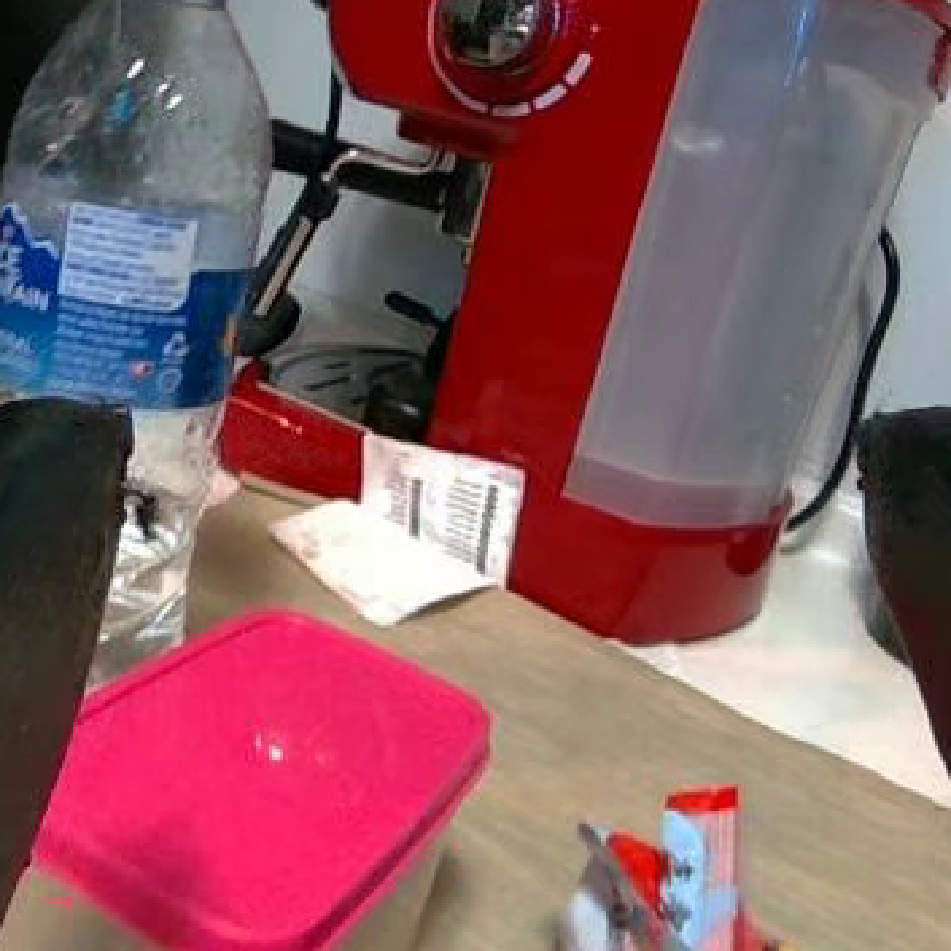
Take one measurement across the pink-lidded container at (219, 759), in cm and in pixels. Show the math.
Physical span ≈ 6.3 cm
Edges: (108, 685), (397, 878)
Span in pixels = √((397 - 108)² + (878 - 685)²) = 348 px
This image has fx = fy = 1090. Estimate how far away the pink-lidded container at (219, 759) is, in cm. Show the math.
Distance from the camera = focal length · physical span / span in pixels = 1090 · 6.3 / 348 = 19.7 cm
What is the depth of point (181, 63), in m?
0.246
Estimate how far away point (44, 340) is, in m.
0.242
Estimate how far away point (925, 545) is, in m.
0.089
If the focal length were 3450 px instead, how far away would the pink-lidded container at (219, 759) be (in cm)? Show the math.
Distance from the camera = focal length · physical span / span in pixels = 3450 · 6.3 / 348 = 62.5 cm
